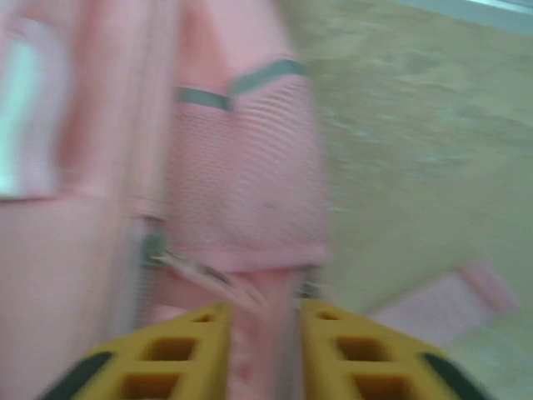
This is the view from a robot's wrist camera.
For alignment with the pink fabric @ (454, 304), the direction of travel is right.
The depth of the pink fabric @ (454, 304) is 15.9 cm.
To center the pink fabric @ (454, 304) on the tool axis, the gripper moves 9.2 cm right and 4.6 cm down.
